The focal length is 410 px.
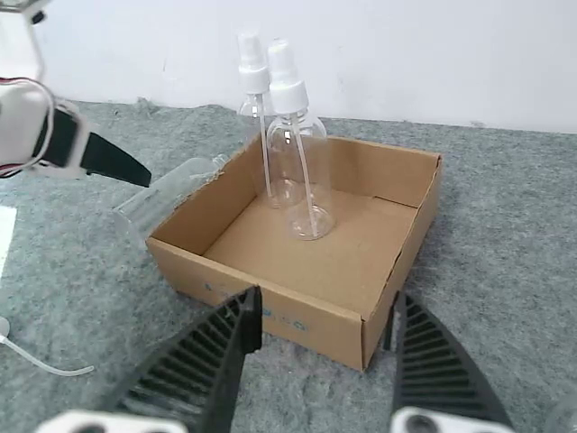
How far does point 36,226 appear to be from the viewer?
47.5 centimetres

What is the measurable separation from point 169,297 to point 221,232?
8.8 cm

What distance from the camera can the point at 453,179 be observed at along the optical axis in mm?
438

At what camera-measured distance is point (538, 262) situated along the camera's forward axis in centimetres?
34.5

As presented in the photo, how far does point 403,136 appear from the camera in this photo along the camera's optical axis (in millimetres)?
525

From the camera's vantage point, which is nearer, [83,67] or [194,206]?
[194,206]

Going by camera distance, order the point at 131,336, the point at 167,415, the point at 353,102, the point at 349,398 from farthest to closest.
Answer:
the point at 353,102
the point at 131,336
the point at 349,398
the point at 167,415

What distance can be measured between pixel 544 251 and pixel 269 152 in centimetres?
25.9

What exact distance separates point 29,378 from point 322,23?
48.5 centimetres

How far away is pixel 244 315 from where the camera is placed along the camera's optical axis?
110 millimetres

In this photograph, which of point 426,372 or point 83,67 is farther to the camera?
point 83,67

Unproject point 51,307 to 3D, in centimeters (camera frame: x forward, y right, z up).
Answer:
(38.0, -22.8, -8.4)

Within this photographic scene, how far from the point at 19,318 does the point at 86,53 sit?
48.3 cm

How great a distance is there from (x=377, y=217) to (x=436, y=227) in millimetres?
59

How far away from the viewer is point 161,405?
78 mm

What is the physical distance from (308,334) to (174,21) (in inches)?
19.60

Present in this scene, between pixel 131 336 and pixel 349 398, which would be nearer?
pixel 349 398

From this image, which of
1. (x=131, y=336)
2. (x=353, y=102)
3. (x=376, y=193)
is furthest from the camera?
(x=353, y=102)

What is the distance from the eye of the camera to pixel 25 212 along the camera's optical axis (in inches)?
19.66

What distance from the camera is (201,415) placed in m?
0.077

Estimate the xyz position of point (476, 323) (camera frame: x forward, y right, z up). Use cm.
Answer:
(31.7, 14.0, -8.2)

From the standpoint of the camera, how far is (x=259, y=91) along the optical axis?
1.187ft

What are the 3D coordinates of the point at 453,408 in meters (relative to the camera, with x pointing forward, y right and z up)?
(0.085, 0.033, -0.040)
